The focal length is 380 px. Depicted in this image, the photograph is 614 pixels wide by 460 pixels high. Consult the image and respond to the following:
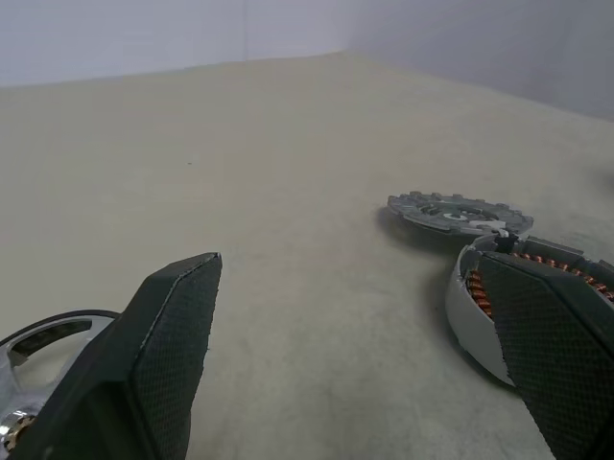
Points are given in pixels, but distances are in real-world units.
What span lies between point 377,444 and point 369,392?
0.021 m

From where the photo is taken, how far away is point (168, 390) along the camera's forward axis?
6.6 cm

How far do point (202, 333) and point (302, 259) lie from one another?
0.136 m

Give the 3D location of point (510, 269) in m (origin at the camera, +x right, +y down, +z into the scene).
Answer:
(0.046, 0.009, 0.085)

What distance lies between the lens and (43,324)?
0.137m

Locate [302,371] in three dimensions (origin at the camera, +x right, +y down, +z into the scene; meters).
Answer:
(-0.002, 0.059, 0.160)

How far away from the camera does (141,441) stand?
59 mm

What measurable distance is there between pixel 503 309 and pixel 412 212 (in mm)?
147

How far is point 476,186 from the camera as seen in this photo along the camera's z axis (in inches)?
11.96

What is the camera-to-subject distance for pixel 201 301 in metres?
0.085

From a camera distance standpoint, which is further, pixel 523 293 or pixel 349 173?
pixel 349 173

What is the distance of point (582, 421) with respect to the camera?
0.063 m

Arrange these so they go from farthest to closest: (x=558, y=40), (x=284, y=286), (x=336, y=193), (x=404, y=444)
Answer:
(x=558, y=40) → (x=336, y=193) → (x=284, y=286) → (x=404, y=444)

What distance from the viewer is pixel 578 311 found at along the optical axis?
6.5 cm

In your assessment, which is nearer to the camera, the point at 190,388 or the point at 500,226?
the point at 190,388

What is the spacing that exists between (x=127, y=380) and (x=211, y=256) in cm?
4.3

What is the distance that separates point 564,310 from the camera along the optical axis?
6.7 cm
